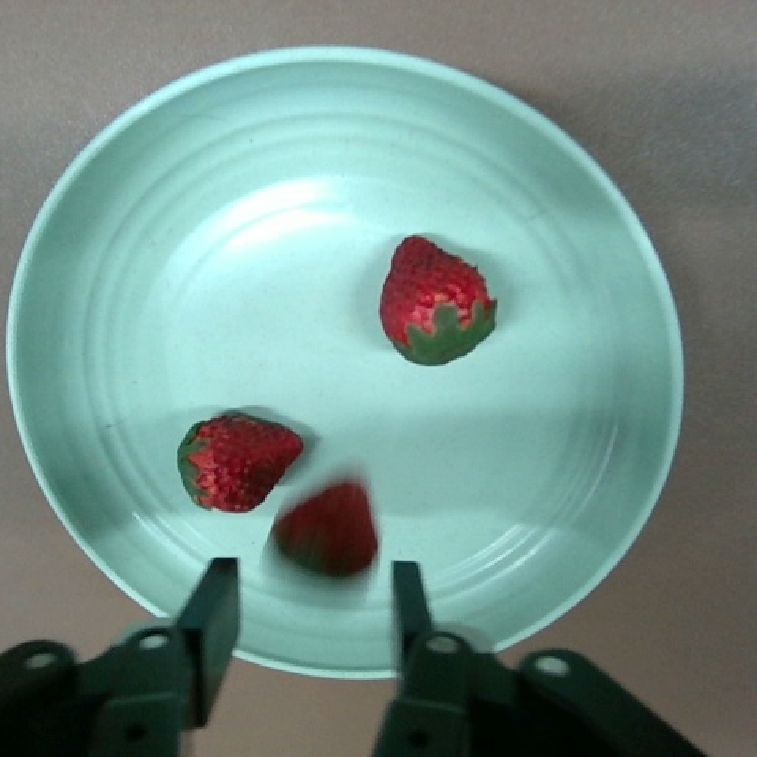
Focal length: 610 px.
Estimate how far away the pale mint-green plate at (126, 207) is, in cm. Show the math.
True size ≈ 19.5 cm
Edge pixels: (22, 439), (665, 282)
Size in pixels = √((665 - 22)² + (439 - 282)²) = 662 px
Depth = focal length × true size / size in pixels = 610 × 19.5 / 662 = 18.0 cm
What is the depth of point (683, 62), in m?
0.161
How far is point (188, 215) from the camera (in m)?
0.179
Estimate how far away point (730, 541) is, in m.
0.211
